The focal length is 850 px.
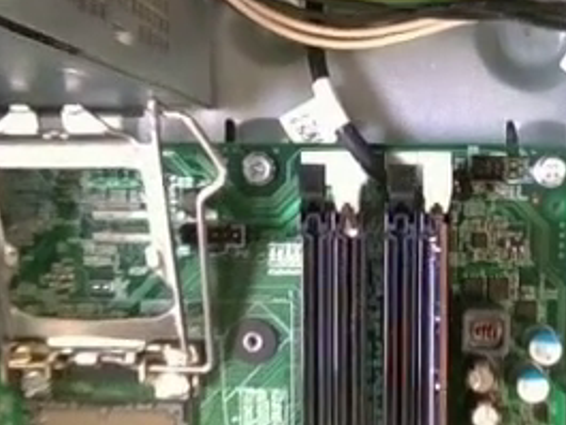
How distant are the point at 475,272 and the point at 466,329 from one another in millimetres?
15

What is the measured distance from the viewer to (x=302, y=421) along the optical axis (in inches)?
8.43

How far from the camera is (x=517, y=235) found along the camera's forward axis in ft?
0.675

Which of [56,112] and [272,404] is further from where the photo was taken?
[272,404]

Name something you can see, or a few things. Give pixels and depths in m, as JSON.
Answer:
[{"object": "ram", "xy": [443, 385], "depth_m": 0.194}, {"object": "motherboard", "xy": [259, 321], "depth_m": 0.215}]

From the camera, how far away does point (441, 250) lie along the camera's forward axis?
19.6cm

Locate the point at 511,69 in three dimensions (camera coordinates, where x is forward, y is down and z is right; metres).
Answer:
(0.215, -0.037, 0.059)

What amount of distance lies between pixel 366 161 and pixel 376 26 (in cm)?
3.4

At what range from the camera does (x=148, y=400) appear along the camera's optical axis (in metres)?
0.218

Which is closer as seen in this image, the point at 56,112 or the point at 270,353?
the point at 56,112

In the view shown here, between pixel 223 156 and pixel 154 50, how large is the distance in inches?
1.76

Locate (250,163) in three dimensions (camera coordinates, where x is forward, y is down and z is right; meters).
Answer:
(0.213, -0.012, -0.007)

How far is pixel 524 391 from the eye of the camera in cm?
19.8

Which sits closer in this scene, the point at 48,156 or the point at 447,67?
the point at 48,156

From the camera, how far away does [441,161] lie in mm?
205

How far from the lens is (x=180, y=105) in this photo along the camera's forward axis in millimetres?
206

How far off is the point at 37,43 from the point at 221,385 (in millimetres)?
118

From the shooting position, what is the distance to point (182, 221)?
0.210 meters
